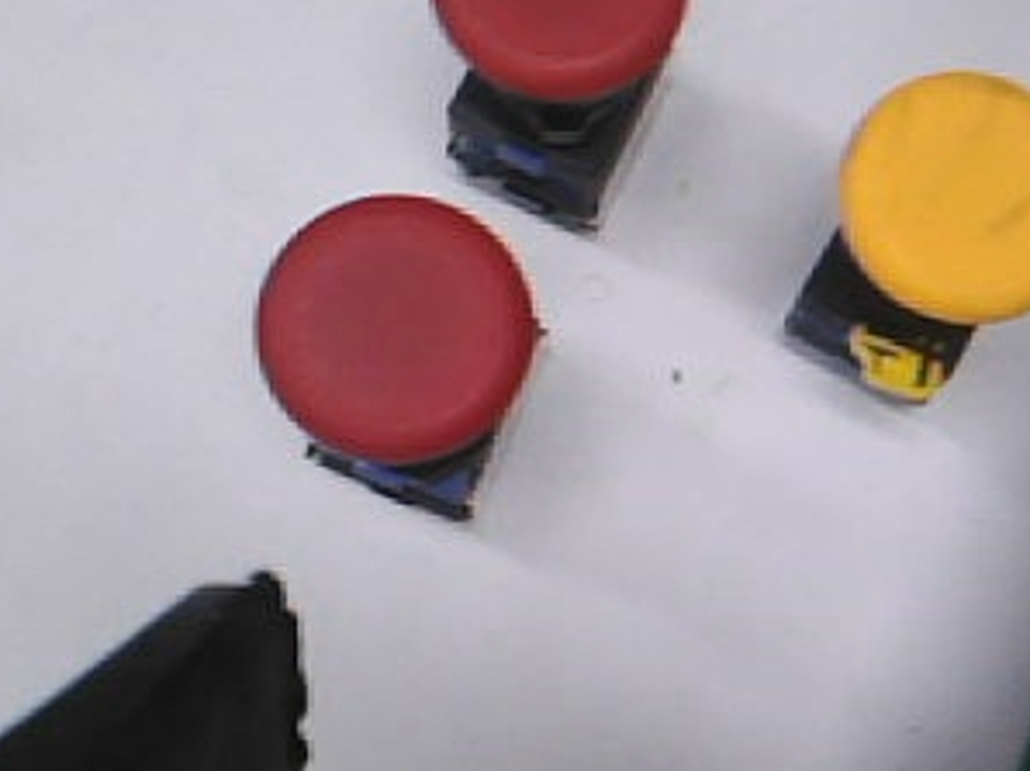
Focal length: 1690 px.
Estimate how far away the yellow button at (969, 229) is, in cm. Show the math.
Physical size ≈ 3.7 cm
Edges: (969, 74), (969, 323)
Size in the image = 323 − 74 = 249 px
Distance = focal length × physical size / size in the image = 1690 × 3.7 / 249 = 25.1 cm
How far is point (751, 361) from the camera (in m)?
0.314
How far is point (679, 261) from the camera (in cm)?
31.7
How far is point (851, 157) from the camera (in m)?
0.249
